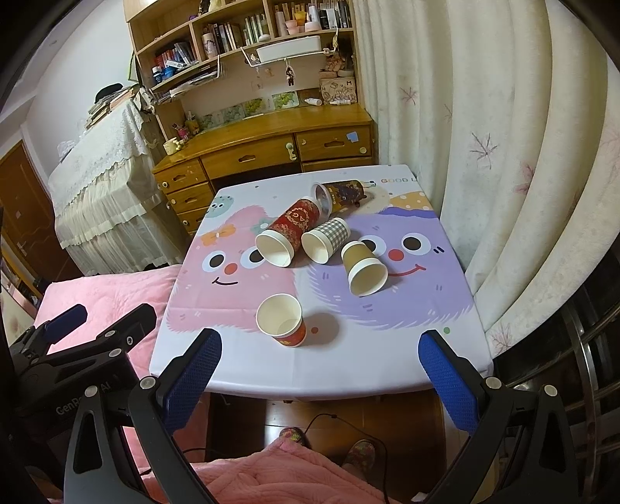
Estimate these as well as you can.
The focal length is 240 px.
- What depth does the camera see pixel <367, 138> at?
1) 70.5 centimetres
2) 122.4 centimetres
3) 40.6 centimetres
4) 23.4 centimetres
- 2
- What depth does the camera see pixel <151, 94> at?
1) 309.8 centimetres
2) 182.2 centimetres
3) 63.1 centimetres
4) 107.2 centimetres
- 4
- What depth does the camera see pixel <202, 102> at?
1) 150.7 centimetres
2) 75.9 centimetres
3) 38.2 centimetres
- 1
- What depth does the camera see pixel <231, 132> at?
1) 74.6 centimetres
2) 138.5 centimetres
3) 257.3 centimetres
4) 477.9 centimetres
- 2
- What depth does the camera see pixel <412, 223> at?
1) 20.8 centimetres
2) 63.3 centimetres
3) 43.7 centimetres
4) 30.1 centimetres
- 2
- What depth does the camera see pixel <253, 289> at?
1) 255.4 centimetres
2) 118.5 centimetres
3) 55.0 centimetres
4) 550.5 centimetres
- 3
